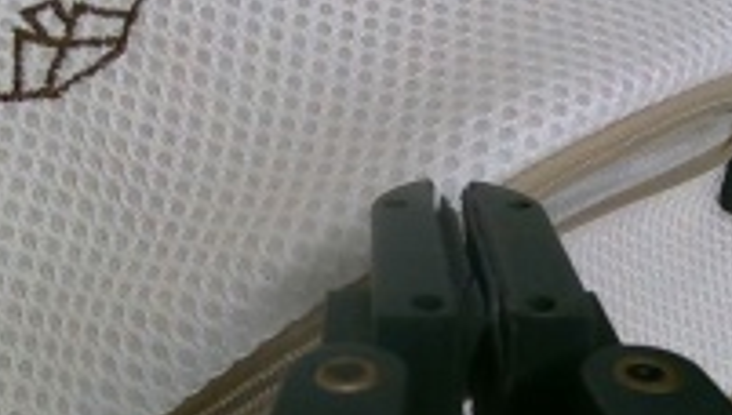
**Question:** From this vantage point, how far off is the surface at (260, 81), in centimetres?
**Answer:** The surface at (260, 81) sits about 13.2cm away.

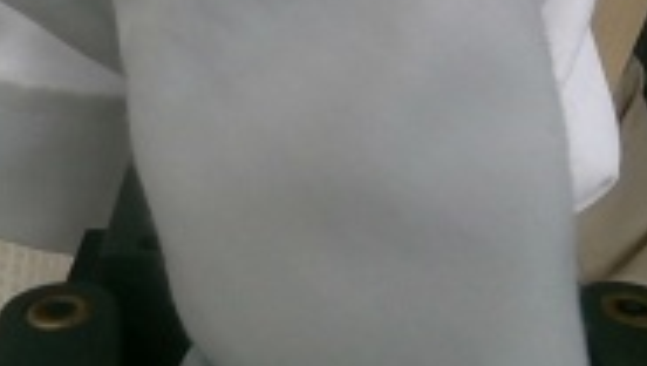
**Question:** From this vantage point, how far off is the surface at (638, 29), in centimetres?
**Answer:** The surface at (638, 29) sits about 35.7cm away.

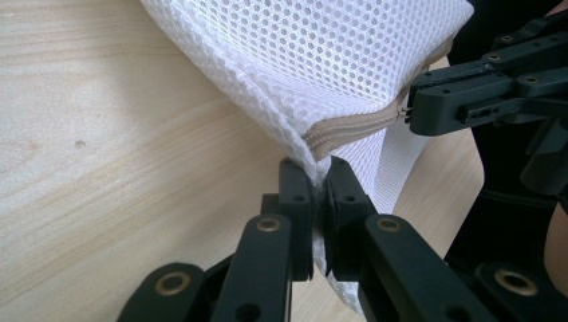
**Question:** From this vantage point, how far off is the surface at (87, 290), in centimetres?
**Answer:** The surface at (87, 290) sits about 11.9cm away.

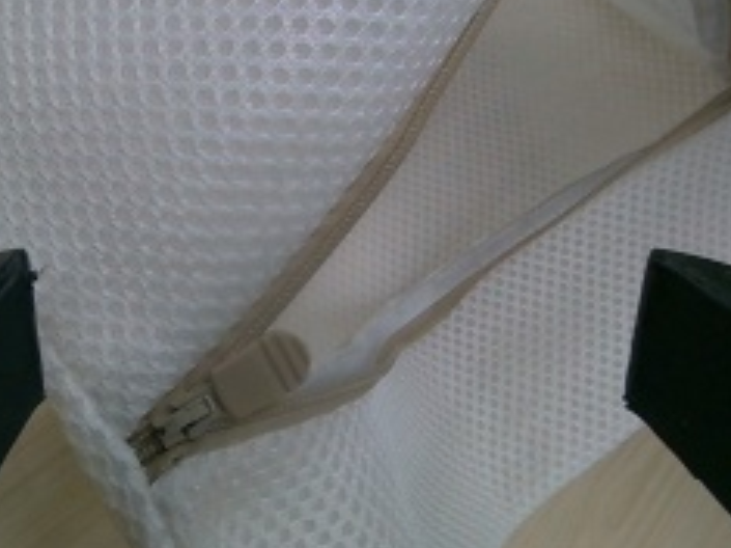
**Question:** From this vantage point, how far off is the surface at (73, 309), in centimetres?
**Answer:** The surface at (73, 309) sits about 10.9cm away.

